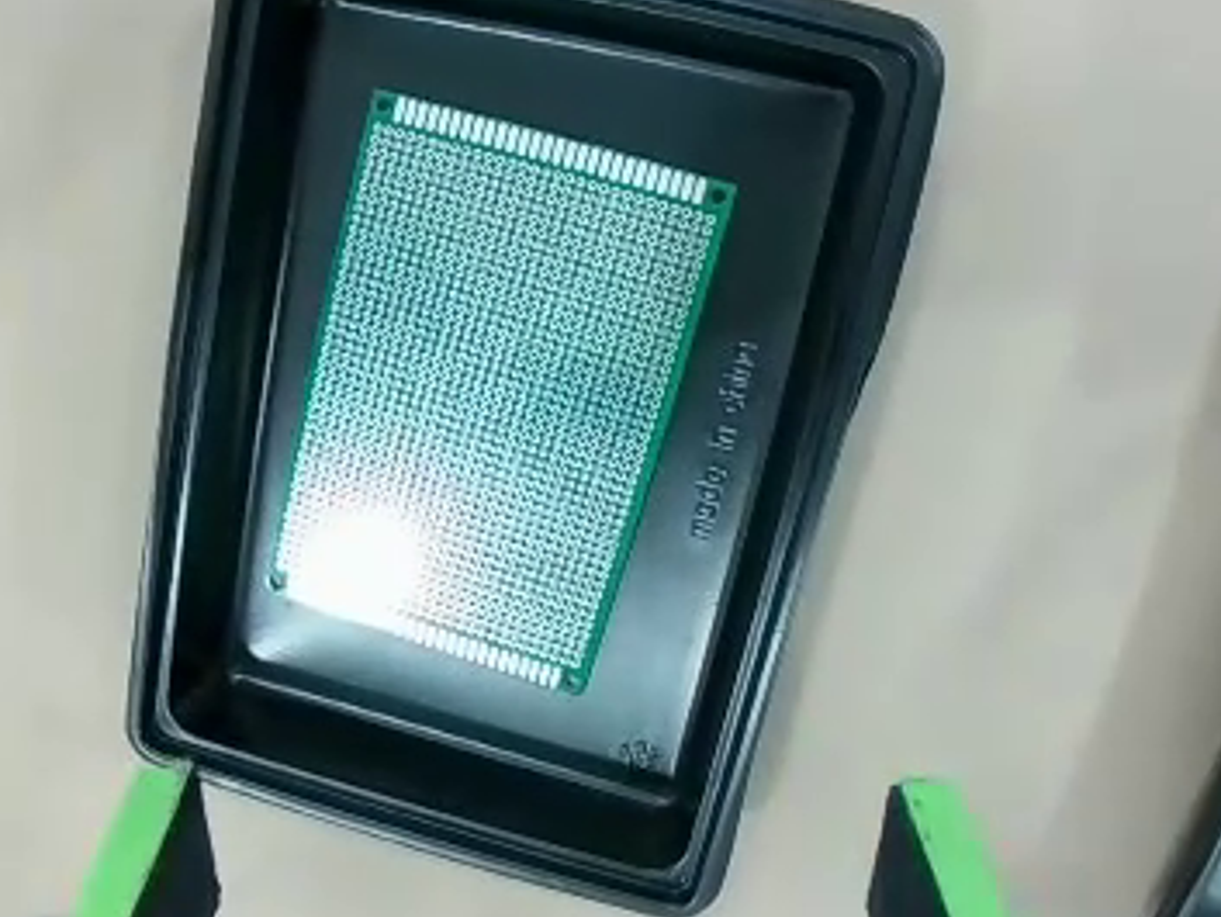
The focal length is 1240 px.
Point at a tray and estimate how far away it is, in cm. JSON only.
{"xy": [537, 728], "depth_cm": 28.4}
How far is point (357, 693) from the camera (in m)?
0.292
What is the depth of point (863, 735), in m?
0.271
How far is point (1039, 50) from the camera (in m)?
0.228
